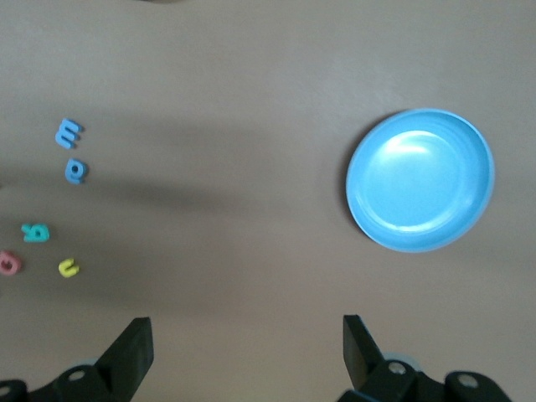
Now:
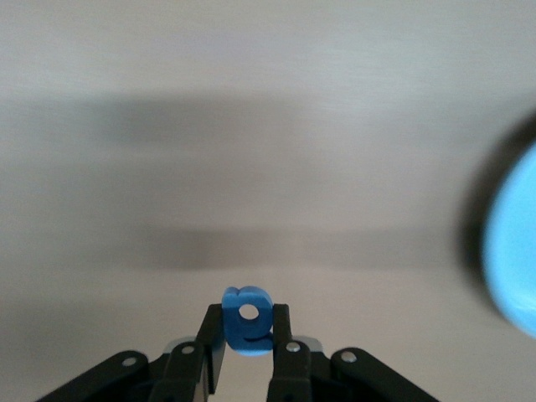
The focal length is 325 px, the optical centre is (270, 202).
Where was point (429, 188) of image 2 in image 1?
[328, 153]
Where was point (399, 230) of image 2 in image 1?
[311, 174]
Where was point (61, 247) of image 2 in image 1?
[128, 158]
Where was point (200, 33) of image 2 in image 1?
[222, 57]
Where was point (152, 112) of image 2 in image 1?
[191, 92]
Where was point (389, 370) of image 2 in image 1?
on the gripper
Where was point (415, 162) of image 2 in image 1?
[322, 137]
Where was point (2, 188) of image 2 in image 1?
[105, 120]
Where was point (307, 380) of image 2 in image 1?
on the gripper
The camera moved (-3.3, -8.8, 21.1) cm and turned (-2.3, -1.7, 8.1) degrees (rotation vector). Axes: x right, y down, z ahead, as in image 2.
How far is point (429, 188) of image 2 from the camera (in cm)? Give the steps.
In image 1: (328, 153)
Lens distortion: small
With the camera's turn undone = (328, 153) rotated by (2.3, 1.7, -8.1) degrees = (330, 131)
Shift in x = 330 - 429 = -99 px
Pixels from centre = 330 - 270 = 60 px
Depth = (focal length * move right - pixels from centre * move ahead) / shift = (325 * (-3.3) - 60 * 21.1) / (-99) = (-1072.5 - 1266) / (-99) = -2338.5 / (-99) = 23.6 cm
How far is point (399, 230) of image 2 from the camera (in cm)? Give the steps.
In image 1: (311, 174)
Lens distortion: small
With the camera's turn undone = (311, 174) rotated by (2.3, 1.7, -8.1) degrees = (316, 154)
Shift in x = 316 - 399 = -83 px
Pixels from centre = 316 - 270 = 46 px
Depth = (focal length * move right - pixels from centre * move ahead) / shift = (325 * (-3.3) - 46 * 21.1) / (-83) = (-1072.5 - 970.6) / (-83) = -2043.1 / (-83) = 24.6 cm
